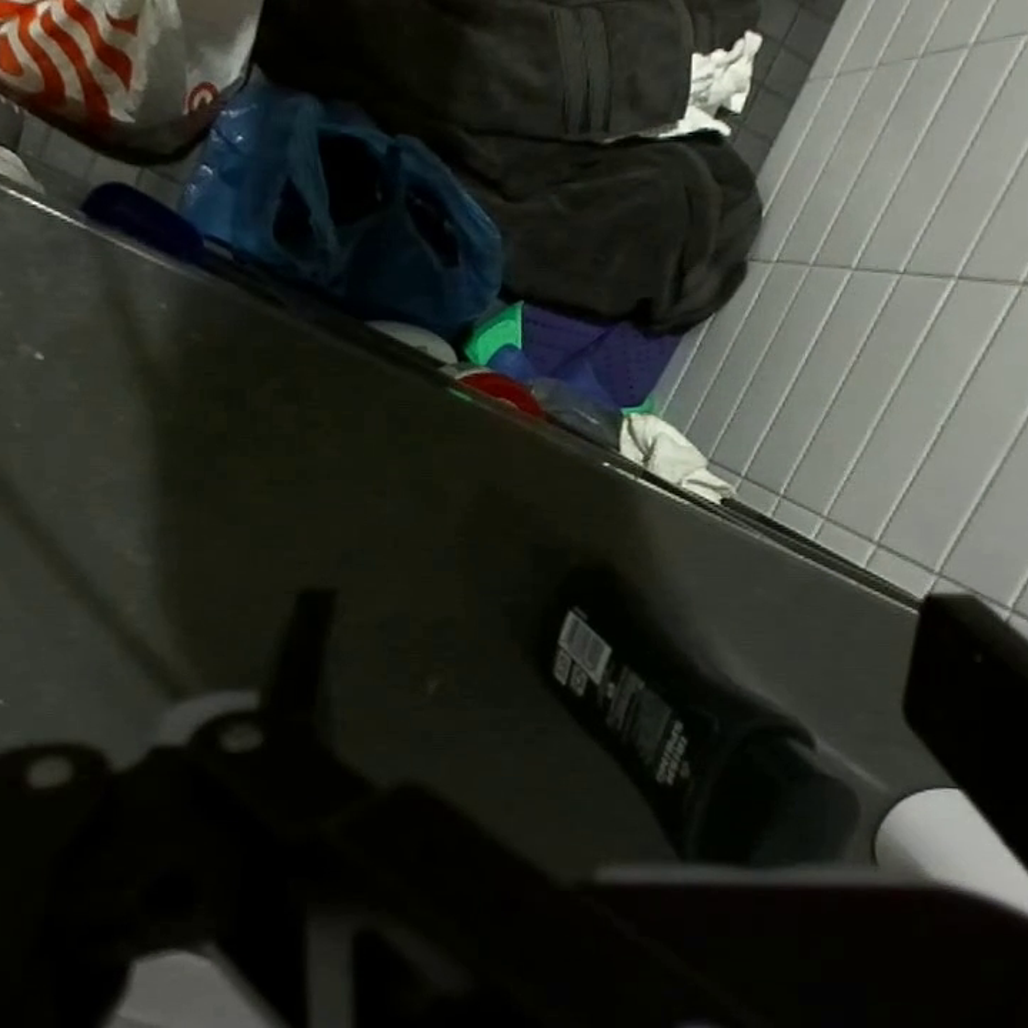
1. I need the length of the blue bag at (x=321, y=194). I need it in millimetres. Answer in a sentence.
Measured along its longest side, the blue bag at (x=321, y=194) is about 348 mm.
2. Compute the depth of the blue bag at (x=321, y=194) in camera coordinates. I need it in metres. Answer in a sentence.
Relative to the camera, the blue bag at (x=321, y=194) sits at a depth of 0.837 m.
